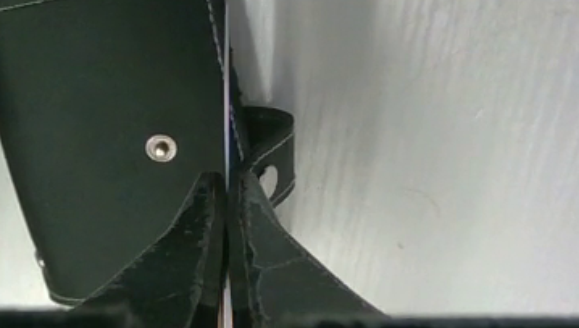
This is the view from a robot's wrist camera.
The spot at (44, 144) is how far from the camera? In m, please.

It's roughly 0.205 meters from the lens.

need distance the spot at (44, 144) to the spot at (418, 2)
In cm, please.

It's about 11.7 centimeters.

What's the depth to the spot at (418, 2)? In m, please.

0.195 meters or so.

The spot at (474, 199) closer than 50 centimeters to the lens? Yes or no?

Yes

